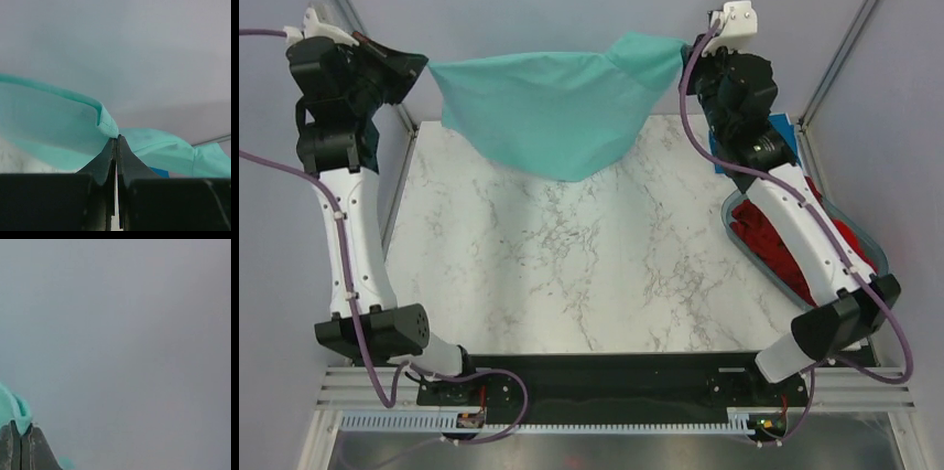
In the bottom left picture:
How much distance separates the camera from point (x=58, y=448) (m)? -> 0.635
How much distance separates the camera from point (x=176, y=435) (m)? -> 0.600
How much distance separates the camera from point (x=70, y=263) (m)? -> 0.456
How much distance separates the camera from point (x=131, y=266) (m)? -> 0.454
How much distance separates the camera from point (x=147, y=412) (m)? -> 0.579
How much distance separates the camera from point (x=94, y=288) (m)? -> 0.473
